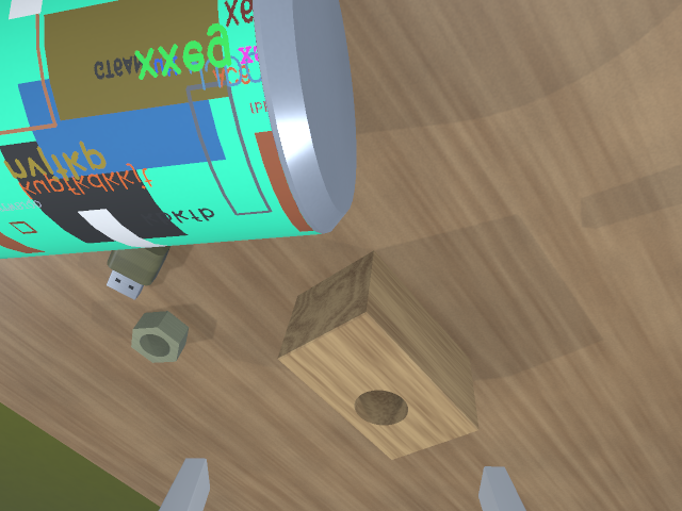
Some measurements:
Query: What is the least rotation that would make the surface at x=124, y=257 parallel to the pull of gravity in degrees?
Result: 90
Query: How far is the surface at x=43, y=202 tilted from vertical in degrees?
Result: 77
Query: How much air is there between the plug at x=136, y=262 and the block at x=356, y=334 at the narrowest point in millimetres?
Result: 50
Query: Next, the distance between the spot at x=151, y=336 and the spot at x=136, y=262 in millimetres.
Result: 46
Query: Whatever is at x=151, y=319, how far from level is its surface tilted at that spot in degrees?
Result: 90
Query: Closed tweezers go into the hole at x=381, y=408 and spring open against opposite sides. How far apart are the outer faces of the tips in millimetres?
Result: 18
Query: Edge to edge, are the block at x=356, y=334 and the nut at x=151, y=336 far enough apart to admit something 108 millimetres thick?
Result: no
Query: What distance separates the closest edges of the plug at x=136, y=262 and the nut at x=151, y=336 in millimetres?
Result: 12
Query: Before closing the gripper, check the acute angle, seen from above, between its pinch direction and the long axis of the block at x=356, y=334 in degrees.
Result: 49
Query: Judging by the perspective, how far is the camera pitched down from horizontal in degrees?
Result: 55
